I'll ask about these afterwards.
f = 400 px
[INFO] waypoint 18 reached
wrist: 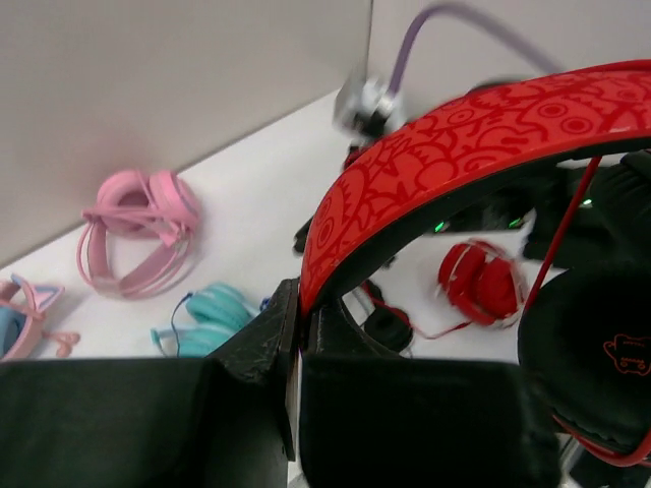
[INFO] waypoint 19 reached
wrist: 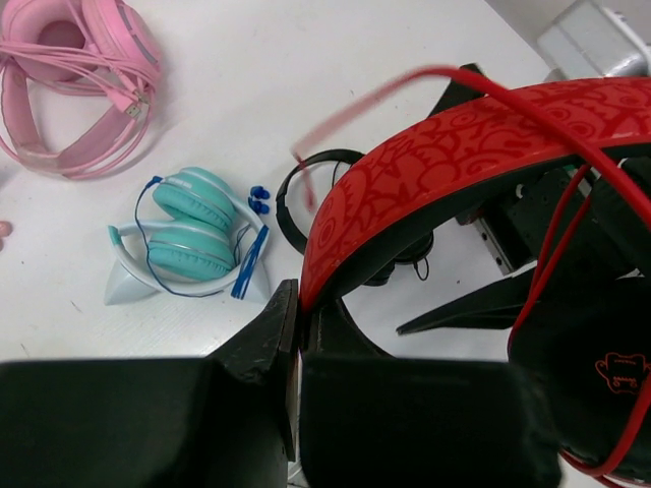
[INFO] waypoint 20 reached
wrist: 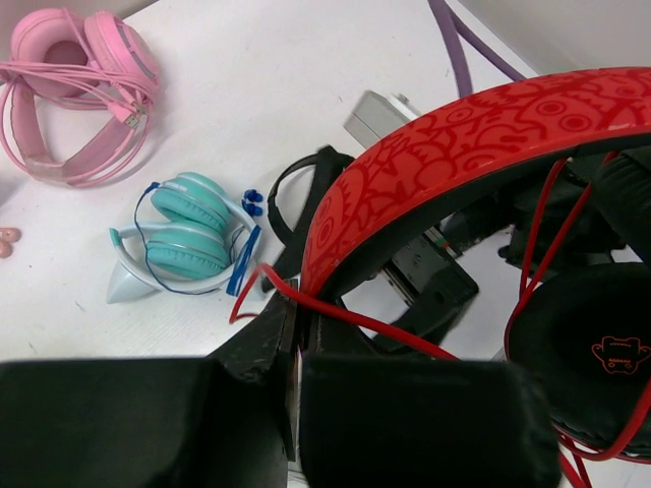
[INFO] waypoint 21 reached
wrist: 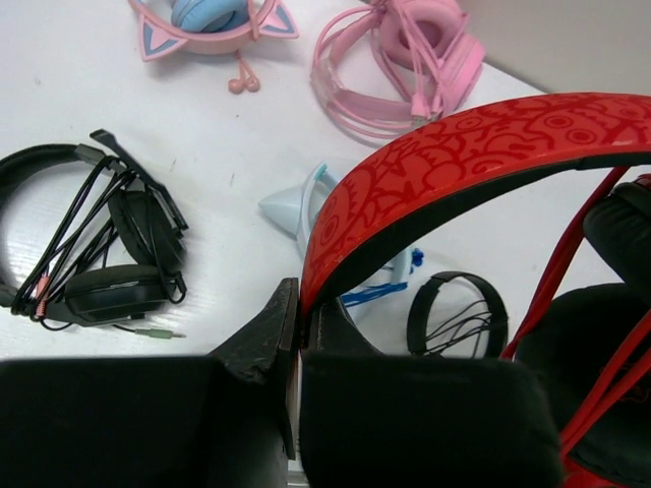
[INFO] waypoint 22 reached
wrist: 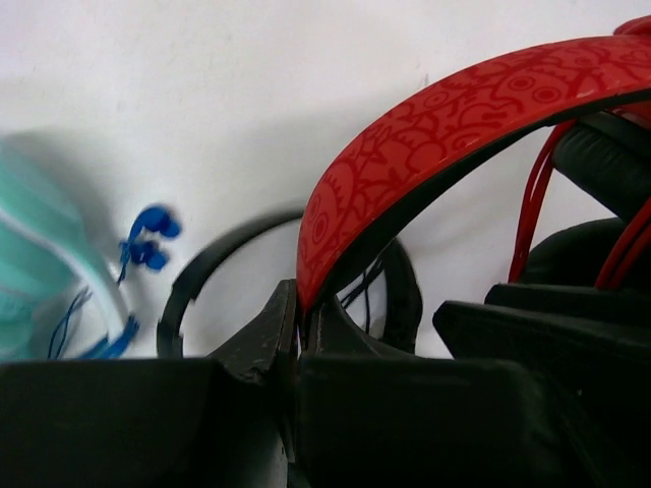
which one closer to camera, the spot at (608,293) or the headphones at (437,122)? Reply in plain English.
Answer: The nearer one is the headphones at (437,122).
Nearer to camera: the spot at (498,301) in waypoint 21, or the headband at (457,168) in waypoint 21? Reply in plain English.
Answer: Should be the headband at (457,168) in waypoint 21.
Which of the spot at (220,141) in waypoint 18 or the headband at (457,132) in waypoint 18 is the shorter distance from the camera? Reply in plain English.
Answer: The nearer one is the headband at (457,132) in waypoint 18.
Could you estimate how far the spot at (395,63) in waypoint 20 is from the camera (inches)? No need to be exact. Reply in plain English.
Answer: I'd say 24 inches.
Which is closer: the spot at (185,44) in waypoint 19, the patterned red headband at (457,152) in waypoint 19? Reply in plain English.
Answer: Looks like the patterned red headband at (457,152) in waypoint 19.
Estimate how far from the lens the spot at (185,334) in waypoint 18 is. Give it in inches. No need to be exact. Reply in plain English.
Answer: Estimated at 21 inches.
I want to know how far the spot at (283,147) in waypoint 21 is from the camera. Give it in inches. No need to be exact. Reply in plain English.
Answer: About 19 inches from the camera.
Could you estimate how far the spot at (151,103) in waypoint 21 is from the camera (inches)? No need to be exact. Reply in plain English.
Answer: Close to 17 inches.
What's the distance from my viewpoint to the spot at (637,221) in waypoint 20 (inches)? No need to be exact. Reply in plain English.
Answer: Around 5 inches.
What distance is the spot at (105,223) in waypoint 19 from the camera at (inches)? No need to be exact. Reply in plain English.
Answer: It's 18 inches away.
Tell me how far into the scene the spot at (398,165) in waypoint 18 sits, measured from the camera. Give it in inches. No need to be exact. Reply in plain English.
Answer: It's 4 inches away.
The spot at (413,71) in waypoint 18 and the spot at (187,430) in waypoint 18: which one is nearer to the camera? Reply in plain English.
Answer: The spot at (187,430) in waypoint 18, I think.
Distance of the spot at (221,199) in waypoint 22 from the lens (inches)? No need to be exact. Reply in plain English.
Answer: Roughly 10 inches.
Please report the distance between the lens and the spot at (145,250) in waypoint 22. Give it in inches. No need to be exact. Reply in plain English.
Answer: Looks like 9 inches.
